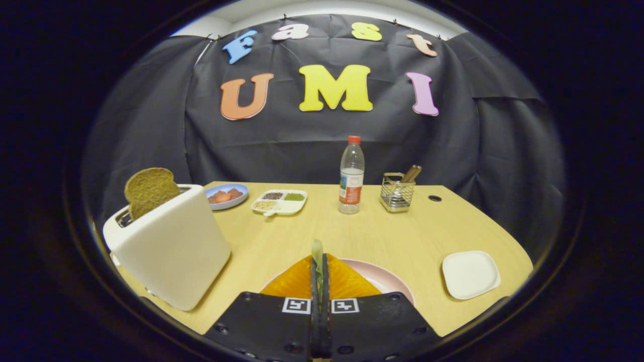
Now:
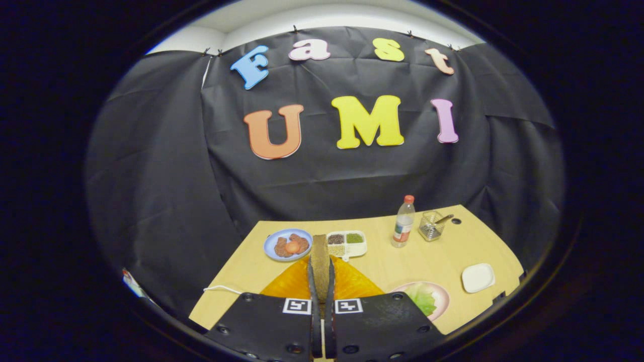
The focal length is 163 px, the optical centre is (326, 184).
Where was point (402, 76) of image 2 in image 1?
[377, 52]
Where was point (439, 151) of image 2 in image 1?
[416, 123]
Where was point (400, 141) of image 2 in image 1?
[368, 107]
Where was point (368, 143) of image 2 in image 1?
[332, 106]
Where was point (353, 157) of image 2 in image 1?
[316, 120]
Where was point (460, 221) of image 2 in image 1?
[440, 199]
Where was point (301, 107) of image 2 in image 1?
[271, 75]
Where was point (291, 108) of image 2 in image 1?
[262, 76]
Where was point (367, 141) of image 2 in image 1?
[331, 104]
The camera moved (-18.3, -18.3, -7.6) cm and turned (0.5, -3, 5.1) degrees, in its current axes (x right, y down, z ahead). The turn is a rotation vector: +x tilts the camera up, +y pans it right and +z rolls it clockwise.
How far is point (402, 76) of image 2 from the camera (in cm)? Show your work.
Same point in image 1: (377, 52)
Lens distortion: too large to triangulate
Depth by eye ≈ 61.4 cm
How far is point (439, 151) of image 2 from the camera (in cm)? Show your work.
Same point in image 1: (416, 123)
Lens distortion: too large to triangulate
Depth by eye ≈ 73.5 cm
